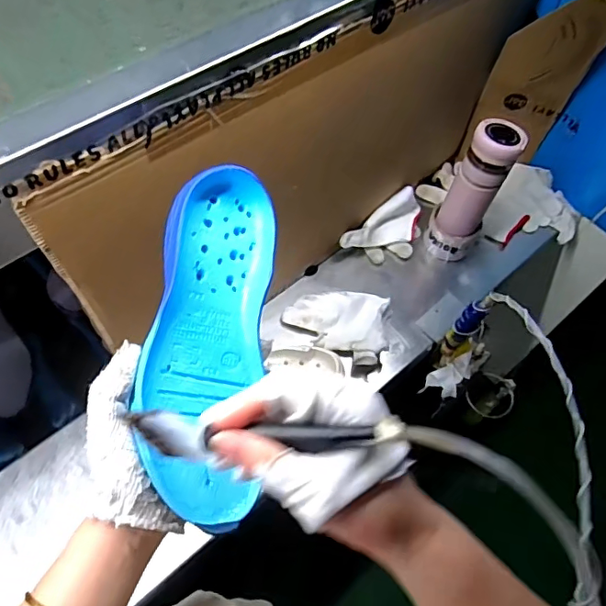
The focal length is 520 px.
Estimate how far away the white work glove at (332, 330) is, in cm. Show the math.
Edges: (291, 305), (386, 348)
Real size: about 15.7 cm
Size in pixels = sqrt((386 - 291)^2 + (348 - 305)^2) = 104 px
Depth = focal length * real size / size in pixels = 520 * 15.7 / 104 = 78.5 cm
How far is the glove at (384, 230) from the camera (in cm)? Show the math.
Edges: (340, 247), (414, 190)
Real size: about 15.3 cm
Size in pixels = sqrt((414 - 340)^2 + (247 - 190)^2) = 93 px
Depth = focal length * real size / size in pixels = 520 * 15.3 / 93 = 85.5 cm
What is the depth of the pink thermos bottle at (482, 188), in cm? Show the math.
Edges: (508, 121), (438, 258)
Real size: about 23.5 cm
Size in pixels = sqrt((508 - 438)^2 + (258 - 121)^2) = 154 px
Depth = focal length * real size / size in pixels = 520 * 23.5 / 154 = 79.4 cm
